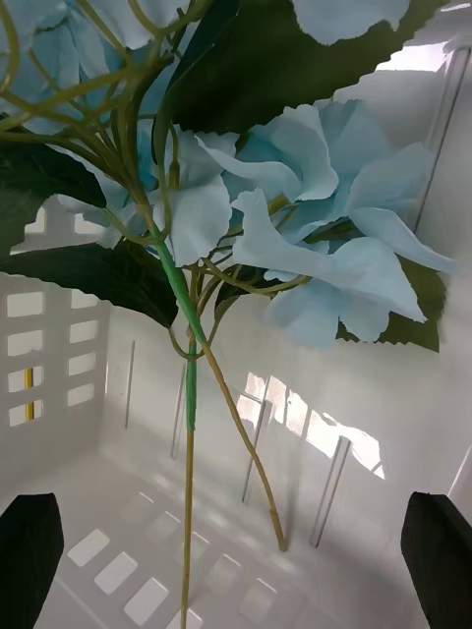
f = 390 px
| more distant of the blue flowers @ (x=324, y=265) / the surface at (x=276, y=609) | the surface at (x=276, y=609) |
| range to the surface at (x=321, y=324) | 4.8 in |
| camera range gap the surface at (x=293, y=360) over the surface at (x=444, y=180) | 2.0 in |
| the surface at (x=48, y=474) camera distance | 11.2 in |
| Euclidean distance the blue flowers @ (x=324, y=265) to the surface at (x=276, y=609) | 8.5 in |
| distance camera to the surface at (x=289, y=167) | 4.5 in |
